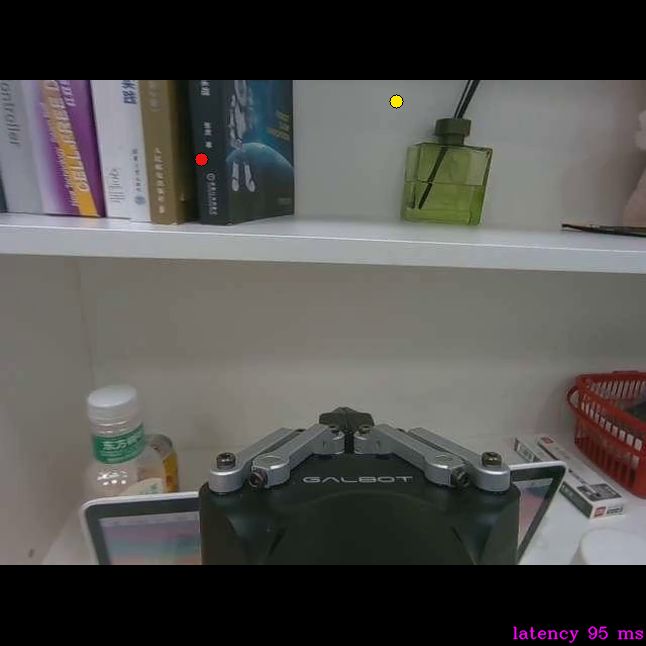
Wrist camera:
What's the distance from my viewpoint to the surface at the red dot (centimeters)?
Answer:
around 28.7 centimeters
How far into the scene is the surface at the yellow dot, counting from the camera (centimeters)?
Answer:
around 46.6 centimeters
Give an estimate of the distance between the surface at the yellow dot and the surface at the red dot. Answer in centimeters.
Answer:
around 28.9 centimeters
